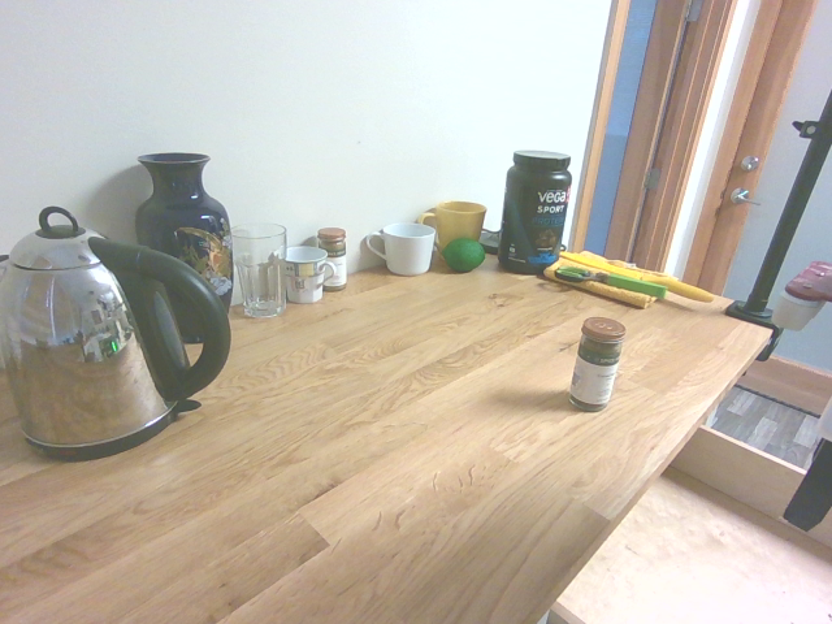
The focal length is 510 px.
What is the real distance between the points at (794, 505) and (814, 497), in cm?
1.7
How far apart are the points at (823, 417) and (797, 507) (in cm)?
11.1
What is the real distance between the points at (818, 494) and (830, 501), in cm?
0.7
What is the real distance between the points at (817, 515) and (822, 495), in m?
0.019
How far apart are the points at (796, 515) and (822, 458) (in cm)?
6.0
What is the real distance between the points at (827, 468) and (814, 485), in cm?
1.9
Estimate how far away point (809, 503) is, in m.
0.369
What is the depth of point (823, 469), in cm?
35.2
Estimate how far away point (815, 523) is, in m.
0.372
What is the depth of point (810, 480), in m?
0.362
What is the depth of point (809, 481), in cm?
36.3
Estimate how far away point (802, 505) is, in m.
0.373
